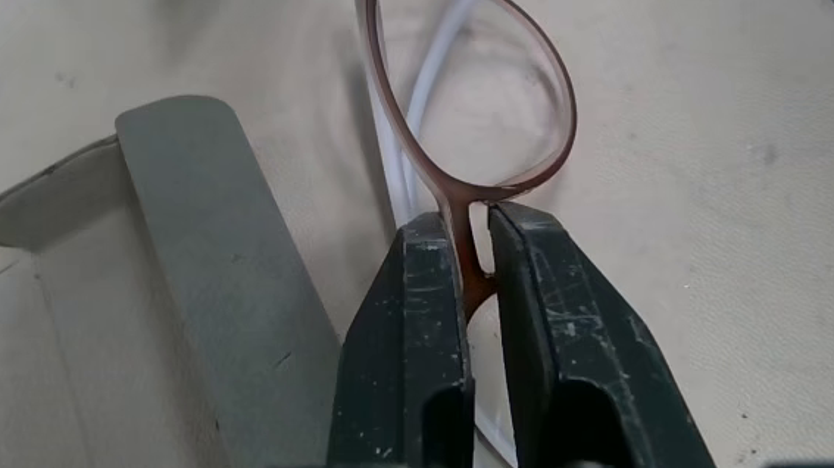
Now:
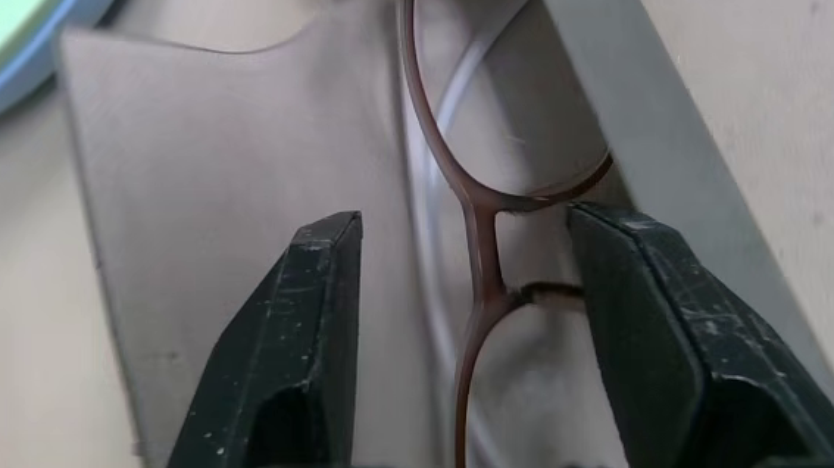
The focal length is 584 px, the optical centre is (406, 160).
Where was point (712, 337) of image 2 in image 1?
on the gripper
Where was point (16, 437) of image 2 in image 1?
out of view
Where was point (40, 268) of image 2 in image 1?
out of view
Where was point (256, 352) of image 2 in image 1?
on the gripper
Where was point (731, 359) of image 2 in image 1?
on the gripper
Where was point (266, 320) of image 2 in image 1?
on the gripper
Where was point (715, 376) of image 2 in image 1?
on the gripper
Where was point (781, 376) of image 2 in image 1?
on the gripper
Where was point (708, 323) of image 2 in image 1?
on the gripper
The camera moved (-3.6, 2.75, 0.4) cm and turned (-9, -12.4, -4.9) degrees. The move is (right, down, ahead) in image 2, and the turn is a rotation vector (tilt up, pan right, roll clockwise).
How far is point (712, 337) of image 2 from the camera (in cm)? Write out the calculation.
Same point in image 1: it moves with the camera, so can't triangulate
Depth by eye ~ 6.6 cm
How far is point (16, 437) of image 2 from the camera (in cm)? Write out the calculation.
Same point in image 1: out of view, so can't triangulate
Depth by eye ~ 15.9 cm
